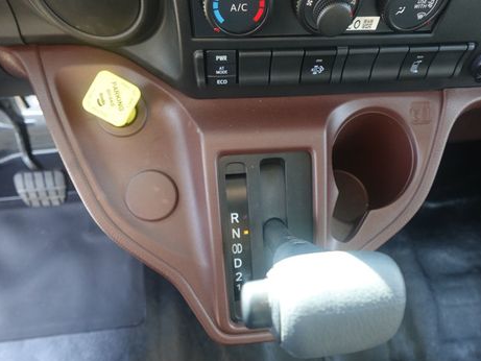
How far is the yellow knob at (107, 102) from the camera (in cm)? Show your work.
Edges: (87, 89), (136, 116)
Actual size: about 5.6 cm
Apparent size = sqrt((136 - 87)^2 + (116 - 89)^2) = 56 px
Focal length: about 370 px
Distance from the camera = focal length * actual size / apparent size = 370 * 5.6 / 56 = 37.0 cm
